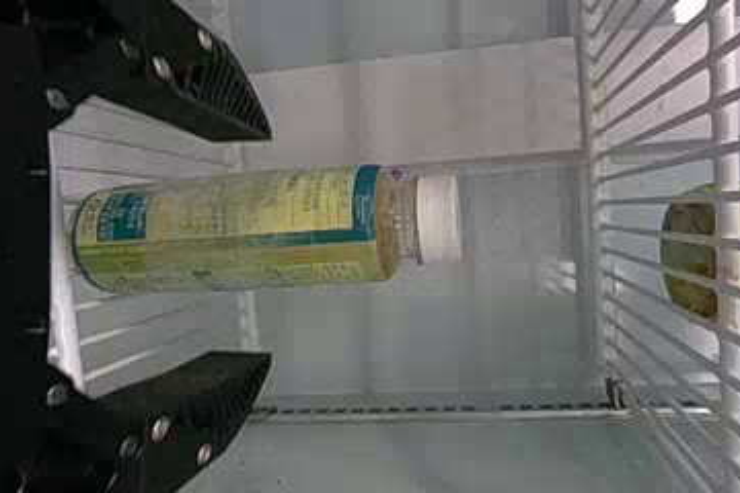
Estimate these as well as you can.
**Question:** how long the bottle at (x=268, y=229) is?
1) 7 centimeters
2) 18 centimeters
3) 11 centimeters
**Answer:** 2

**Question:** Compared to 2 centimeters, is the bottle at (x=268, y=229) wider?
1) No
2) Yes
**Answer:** 2

